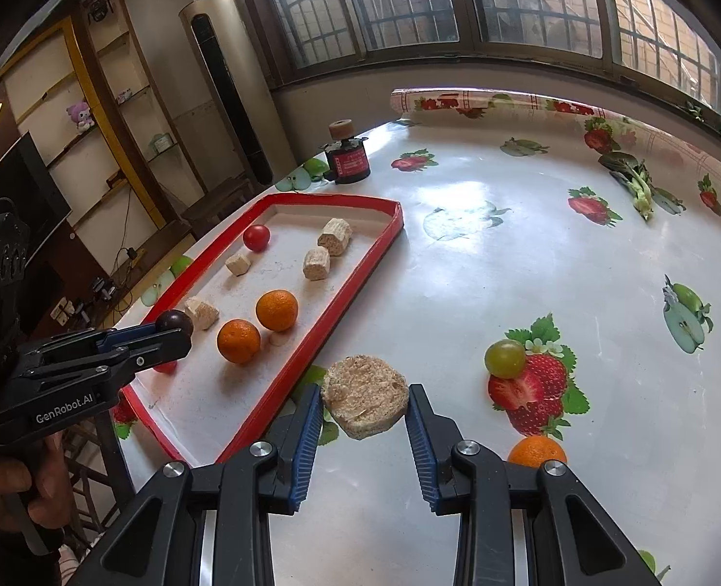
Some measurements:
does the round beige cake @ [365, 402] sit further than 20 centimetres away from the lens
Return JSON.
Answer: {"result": false}
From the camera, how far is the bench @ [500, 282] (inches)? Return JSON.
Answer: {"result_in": 9.1}
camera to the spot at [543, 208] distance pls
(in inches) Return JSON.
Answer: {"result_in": 11.3}
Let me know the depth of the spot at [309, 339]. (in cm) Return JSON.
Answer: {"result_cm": 20.3}
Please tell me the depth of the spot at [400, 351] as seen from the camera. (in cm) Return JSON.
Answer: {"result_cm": 21.0}
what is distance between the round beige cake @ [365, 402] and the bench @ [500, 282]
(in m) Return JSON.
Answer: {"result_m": 0.177}
